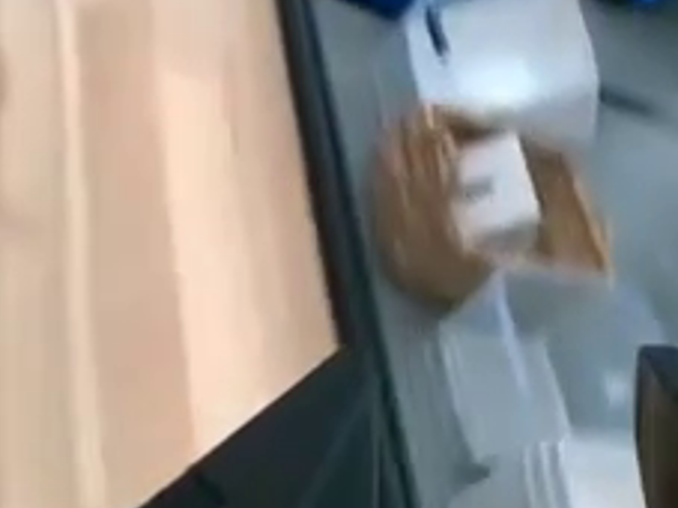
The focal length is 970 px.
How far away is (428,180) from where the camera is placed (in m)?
1.806

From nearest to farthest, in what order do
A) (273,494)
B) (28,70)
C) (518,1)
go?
(273,494) < (28,70) < (518,1)

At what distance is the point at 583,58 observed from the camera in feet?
6.564

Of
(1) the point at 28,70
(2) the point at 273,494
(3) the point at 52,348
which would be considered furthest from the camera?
(1) the point at 28,70

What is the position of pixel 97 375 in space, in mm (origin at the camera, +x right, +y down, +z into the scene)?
(-111, 56, 463)

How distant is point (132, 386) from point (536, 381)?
1429mm

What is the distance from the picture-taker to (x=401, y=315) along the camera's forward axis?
1.896 metres

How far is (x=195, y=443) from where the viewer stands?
1.567 ft

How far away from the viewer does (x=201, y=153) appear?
569 mm

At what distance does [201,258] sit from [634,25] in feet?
10.442

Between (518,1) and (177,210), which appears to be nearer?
(177,210)

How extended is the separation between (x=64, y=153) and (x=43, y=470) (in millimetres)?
167

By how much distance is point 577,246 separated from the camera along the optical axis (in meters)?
2.008

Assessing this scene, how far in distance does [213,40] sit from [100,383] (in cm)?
25.4

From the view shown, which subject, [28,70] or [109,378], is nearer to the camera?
[109,378]

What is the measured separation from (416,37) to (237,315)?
5.190ft

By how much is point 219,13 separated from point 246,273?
0.192m

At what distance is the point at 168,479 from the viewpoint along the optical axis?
1.511ft

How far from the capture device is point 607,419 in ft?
6.229

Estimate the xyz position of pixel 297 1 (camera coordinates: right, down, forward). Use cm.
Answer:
(-2.8, -17.5, 67.2)

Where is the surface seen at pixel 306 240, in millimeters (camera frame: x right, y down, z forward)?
(-18, -9, 587)

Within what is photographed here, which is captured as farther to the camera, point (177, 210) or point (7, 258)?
point (177, 210)

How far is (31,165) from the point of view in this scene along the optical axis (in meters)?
0.494
